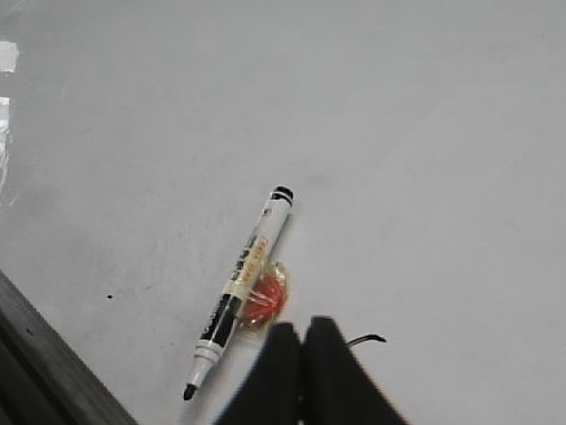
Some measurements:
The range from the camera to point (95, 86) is 61 cm.
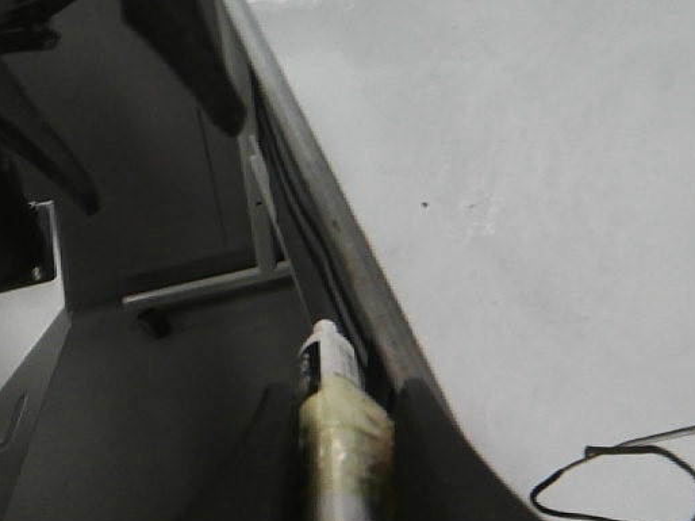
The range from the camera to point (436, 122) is 36 cm.
